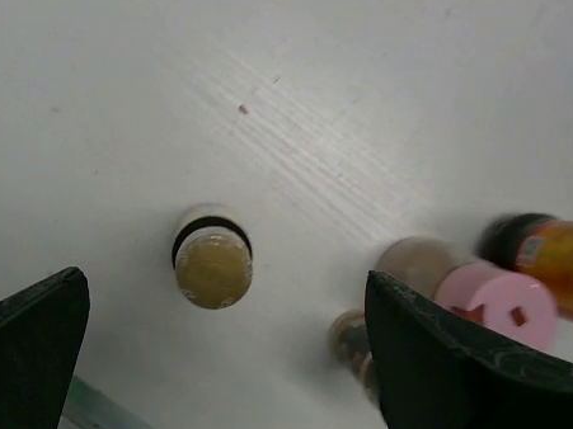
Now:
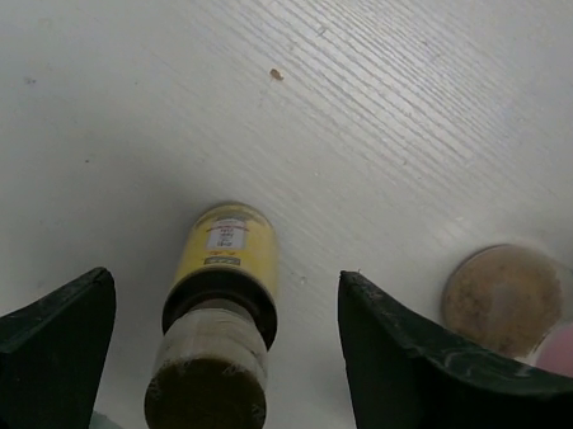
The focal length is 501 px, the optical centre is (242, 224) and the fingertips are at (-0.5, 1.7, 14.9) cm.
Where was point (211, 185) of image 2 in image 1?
[193, 190]
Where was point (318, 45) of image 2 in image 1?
[273, 89]
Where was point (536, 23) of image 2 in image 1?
[423, 78]
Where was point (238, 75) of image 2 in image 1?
[214, 109]
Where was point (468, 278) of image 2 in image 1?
[391, 262]
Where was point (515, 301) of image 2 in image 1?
[425, 278]
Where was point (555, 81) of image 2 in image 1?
[440, 118]
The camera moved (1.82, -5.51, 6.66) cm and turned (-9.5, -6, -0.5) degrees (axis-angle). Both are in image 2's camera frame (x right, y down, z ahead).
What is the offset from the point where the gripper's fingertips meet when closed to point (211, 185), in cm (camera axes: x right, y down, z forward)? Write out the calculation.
Match in image 1: (193, 190)
Lens distortion: small
Corrected for the turn = (193, 190) rotated by (9.5, 6, 0.5) degrees = (246, 105)
Shift in y = 105 - 185 = -80 px
Pixels from centre = 105 - 224 = -119 px
Depth = (focal length * move down - pixels from centre * move ahead) / shift = (501 * (-5.51) - (-119) * 6.66) / (-80) = (-2760.51 - (-792.54)) / (-80) = -1967.97 / (-80) = 24.6 cm
Right of the camera = (x - centre x) * depth / focal length = (211 - 242) * 24.6 / 501 = -1.5 cm
Down from the camera = (y - centre y) * depth / focal length = (185 - 224) * 24.6 / 501 = -1.9 cm
Offset = (right, down, depth) - fingertips = (-1.5, -1.9, 24.6) - (-0.5, 1.7, 14.9) = (-1.0, -3.6, 9.7) cm
Between the fingers? no
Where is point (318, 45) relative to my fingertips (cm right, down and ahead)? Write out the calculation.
Match in image 1: (273, 89)
Lens distortion: small
Corrected for the turn = (273, 89) rotated by (9.5, 6, 0.5) degrees = (332, -7)
Shift in y = -7 - 45 = -52 px
Pixels from centre = -7 - 224 = -231 px
Depth = (focal length * move down - pixels from centre * move ahead) / shift = (501 * (-5.51) - (-231) * 6.66) / (-52) = (-2760.51 - (-1538.46)) / (-52) = -1222.05 / (-52) = 23.5 cm
Right of the camera = (x - centre x) * depth / focal length = (318 - 242) * 23.5 / 501 = 3.6 cm
Down from the camera = (y - centre y) * depth / focal length = (45 - 224) * 23.5 / 501 = -8.4 cm
Offset = (right, down, depth) - fingertips = (3.6, -8.4, 23.5) - (-0.5, 1.7, 14.9) = (4.1, -10.1, 8.6) cm
Between the fingers? no
